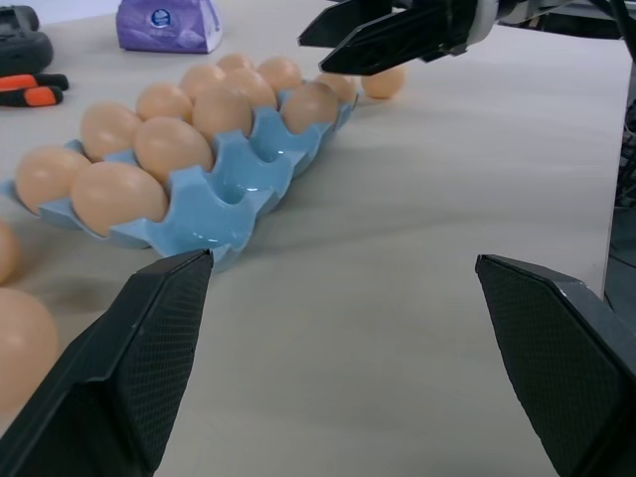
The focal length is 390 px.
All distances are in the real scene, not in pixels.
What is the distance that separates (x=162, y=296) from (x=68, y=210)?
0.524 ft

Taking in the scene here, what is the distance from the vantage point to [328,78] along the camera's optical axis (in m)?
0.307

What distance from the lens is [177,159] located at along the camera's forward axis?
0.707 ft

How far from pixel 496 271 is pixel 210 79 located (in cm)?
25.1

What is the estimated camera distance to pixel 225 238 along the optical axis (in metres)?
0.205

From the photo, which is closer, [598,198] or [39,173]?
[39,173]

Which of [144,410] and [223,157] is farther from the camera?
[223,157]

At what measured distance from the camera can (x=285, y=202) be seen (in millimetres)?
253

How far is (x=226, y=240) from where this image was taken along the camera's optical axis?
0.671 feet

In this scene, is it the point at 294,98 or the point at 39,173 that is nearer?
the point at 39,173

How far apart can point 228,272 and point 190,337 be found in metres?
0.121

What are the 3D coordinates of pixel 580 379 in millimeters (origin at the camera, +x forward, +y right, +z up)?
(63, 43, -23)

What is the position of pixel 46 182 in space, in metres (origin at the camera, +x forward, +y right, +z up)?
(0.199, -0.138, 0.029)

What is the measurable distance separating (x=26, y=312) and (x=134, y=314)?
11.4 cm

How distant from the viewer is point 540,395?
74mm

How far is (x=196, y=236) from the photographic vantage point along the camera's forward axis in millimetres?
200

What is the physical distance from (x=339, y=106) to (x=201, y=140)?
118mm

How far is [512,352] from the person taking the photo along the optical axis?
8.4 cm

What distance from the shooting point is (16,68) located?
440 millimetres

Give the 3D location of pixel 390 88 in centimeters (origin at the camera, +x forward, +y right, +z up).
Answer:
(38.8, 7.2, 14.9)

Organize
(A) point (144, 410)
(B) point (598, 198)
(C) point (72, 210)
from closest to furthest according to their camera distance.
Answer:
(A) point (144, 410), (C) point (72, 210), (B) point (598, 198)

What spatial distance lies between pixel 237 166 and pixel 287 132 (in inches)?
2.03

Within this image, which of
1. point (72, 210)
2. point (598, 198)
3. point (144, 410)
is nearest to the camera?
point (144, 410)
